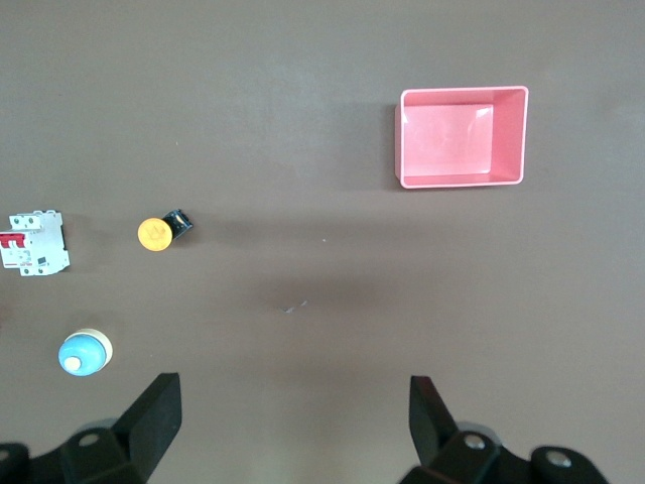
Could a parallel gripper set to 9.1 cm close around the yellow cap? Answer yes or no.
yes
